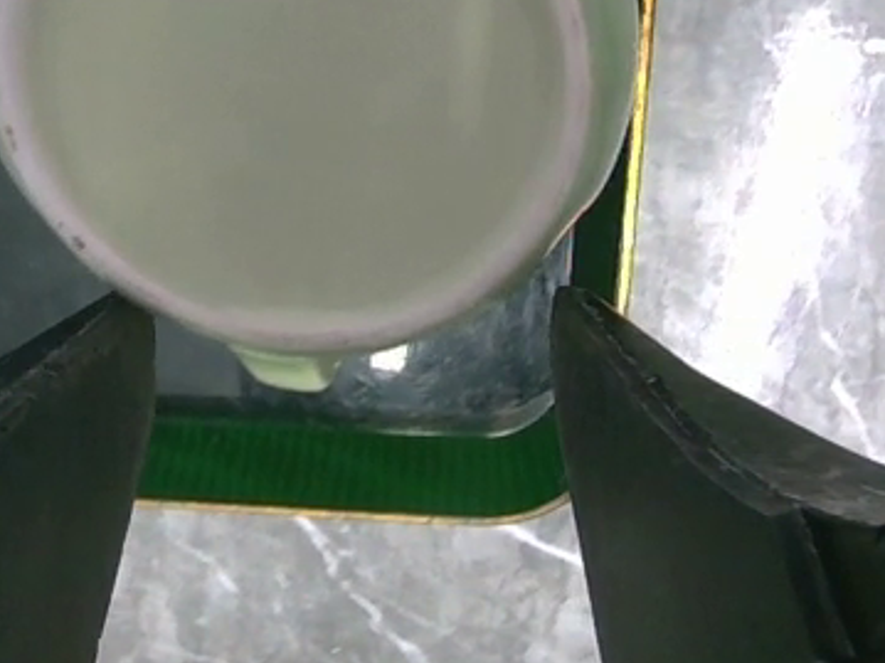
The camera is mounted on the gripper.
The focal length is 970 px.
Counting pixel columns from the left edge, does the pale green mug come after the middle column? No
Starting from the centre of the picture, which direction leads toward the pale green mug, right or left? Left
